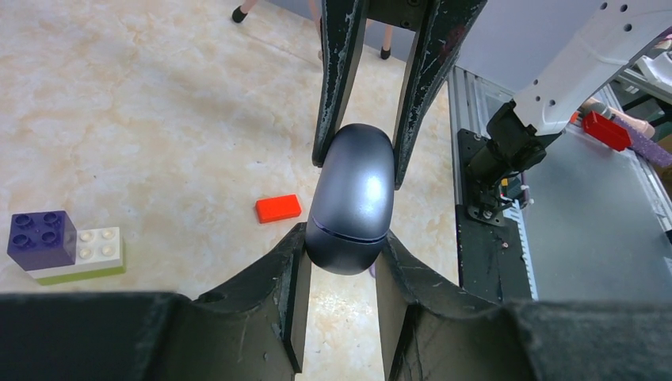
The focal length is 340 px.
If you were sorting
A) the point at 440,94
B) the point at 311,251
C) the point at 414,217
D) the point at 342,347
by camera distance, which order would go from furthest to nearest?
the point at 440,94 > the point at 414,217 > the point at 342,347 > the point at 311,251

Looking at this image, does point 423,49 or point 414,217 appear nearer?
point 423,49

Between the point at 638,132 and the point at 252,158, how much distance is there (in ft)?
3.132

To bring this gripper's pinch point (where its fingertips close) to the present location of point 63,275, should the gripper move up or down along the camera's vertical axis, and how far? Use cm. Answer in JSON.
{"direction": "down", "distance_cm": 5.5}

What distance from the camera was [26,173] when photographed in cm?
34.4

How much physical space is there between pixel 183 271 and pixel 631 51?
52.1 cm

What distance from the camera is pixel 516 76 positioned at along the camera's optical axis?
785 millimetres

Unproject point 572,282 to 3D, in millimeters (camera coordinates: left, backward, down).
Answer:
(-364, -534, 146)

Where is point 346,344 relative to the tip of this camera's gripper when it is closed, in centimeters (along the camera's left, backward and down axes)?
(-0.6, -21.8, 14.7)

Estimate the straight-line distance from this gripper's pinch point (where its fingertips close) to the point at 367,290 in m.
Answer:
0.281

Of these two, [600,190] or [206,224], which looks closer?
[206,224]

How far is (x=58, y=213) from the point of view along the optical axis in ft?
0.869

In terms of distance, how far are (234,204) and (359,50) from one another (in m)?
0.312

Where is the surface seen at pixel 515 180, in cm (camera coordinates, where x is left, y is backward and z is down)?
(-31.3, -61.3, -1.8)

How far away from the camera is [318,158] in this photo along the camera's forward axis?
138 millimetres

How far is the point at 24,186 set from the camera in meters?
0.338

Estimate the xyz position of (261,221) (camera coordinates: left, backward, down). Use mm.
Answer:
(94, -404, 37)

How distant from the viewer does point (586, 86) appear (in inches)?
15.56

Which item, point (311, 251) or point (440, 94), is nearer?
point (311, 251)

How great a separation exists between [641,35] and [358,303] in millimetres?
408

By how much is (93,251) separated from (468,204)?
0.483 m

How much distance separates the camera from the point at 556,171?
692 millimetres

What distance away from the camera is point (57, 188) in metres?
0.347

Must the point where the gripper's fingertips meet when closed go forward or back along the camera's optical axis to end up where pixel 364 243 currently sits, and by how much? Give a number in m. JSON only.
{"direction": "back", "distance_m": 0.037}

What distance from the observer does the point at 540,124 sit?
0.442 meters

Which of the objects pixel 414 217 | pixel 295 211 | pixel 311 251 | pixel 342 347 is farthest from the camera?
pixel 414 217

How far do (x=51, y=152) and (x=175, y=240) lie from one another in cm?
16.6
